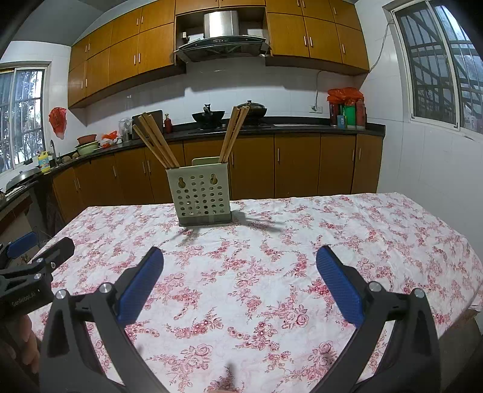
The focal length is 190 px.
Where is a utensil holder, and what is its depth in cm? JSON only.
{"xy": [198, 187], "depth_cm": 39.5}
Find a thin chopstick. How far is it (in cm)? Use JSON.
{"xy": [235, 112], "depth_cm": 30.9}
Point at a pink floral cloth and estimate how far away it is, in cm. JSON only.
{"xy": [240, 311], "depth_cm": 21.8}
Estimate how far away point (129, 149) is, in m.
1.477
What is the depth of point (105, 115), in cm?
183.5
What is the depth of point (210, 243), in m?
0.366
